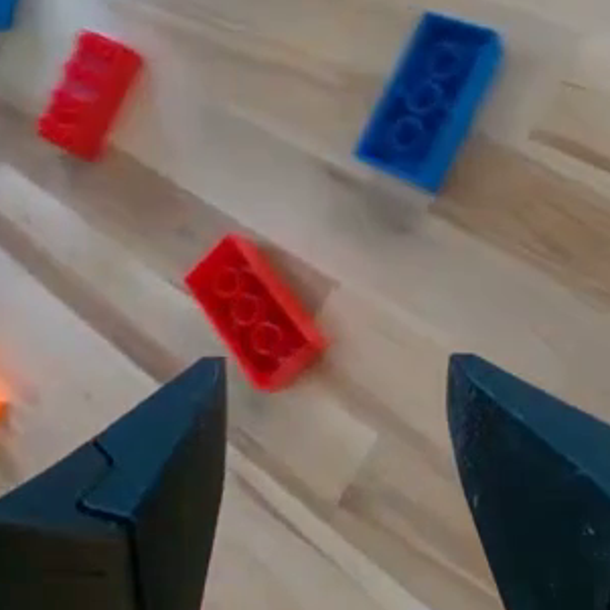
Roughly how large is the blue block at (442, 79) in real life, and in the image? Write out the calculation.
Actual span ≈ 6.5 cm
Edge pixels: (394, 174), (470, 24)
Apparent span = √((470 - 394)² + (174 - 24)²) = 168 px
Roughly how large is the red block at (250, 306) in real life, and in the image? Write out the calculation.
Actual span ≈ 6.5 cm
Edge pixels: (212, 251), (298, 374)
Apparent span = √((298 - 212)² + (374 - 251)²) = 150 px
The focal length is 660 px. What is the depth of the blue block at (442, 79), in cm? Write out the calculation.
Distance = focal length · actual span / apparent span = 660 · 6.5 / 168 = 25.5 cm
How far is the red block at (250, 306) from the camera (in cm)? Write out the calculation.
Distance = focal length · actual span / apparent span = 660 · 6.5 / 150 = 28.6 cm
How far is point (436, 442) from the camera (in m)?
0.257
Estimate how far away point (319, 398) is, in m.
0.281
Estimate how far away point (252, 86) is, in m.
0.320
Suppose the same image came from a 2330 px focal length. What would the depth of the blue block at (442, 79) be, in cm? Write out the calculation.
Distance = focal length · actual span / apparent span = 2330 · 6.5 / 168 = 90.1 cm
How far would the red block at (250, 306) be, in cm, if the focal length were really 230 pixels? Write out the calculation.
Distance = focal length · actual span / apparent span = 230 · 6.5 / 150 = 10.0 cm
